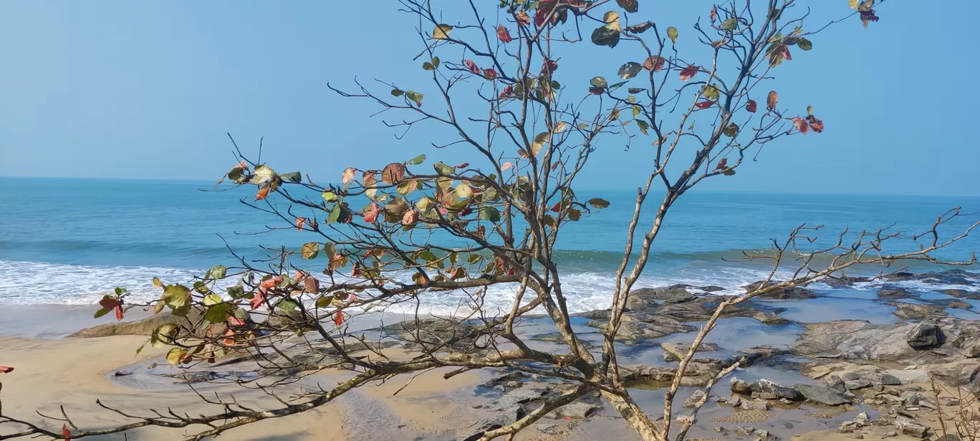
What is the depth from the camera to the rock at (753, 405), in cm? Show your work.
Edge pixels: (740, 404), (771, 405)
Actual size across the view: about 31.0 cm
Size in the image = sqrt((771 - 740)^2 + (405 - 404)^2) = 31 px
Focal length: about 610 px
Depth = focal length * actual size / size in the image = 610 * 31.0 / 31 = 610.0 cm
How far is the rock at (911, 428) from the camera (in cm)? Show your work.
Edge pixels: (893, 420), (928, 433)
Actual size across the view: about 32.2 cm
Size in the image = sqrt((928 - 893)^2 + (433 - 420)^2) = 37 px
Depth = focal length * actual size / size in the image = 610 * 32.2 / 37 = 530.9 cm
